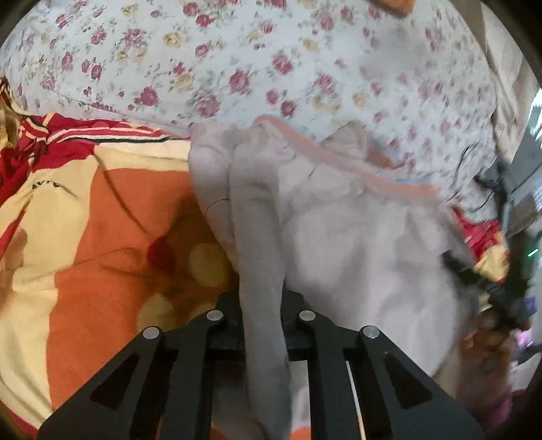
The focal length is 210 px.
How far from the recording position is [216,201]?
13.5cm

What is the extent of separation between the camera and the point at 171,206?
169mm

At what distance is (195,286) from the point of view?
13.8 cm

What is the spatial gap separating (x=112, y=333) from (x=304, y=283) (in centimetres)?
13.5

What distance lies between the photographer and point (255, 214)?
0.114 meters

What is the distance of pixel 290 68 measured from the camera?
0.677ft

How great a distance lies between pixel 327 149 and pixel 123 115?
270 millimetres

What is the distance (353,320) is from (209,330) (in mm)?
105

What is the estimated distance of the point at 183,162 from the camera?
212 mm

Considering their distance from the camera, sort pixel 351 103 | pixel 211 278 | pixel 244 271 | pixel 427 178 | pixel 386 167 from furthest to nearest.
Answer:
pixel 427 178, pixel 386 167, pixel 351 103, pixel 211 278, pixel 244 271

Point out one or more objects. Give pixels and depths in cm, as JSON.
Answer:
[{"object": "orange-red-cream patterned blanket", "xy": [101, 220], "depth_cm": 13.2}]

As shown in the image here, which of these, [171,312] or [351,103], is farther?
[351,103]

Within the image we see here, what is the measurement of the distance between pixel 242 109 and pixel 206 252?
175mm

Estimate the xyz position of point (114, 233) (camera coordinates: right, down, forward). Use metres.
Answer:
(-0.112, 0.009, 0.131)

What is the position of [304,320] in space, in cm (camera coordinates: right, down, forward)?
(1.7, 3.9, 7.4)

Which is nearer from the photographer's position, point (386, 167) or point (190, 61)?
point (190, 61)

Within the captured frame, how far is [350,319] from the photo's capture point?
0.124 m

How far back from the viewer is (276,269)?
0.095 metres
